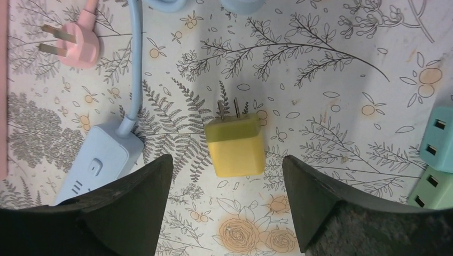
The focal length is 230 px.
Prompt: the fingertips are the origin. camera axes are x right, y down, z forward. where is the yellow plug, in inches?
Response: (0.2, -0.7, 0.9)

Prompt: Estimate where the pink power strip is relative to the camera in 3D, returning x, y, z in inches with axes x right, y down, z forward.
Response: (-10.3, 0.4, 10.4)

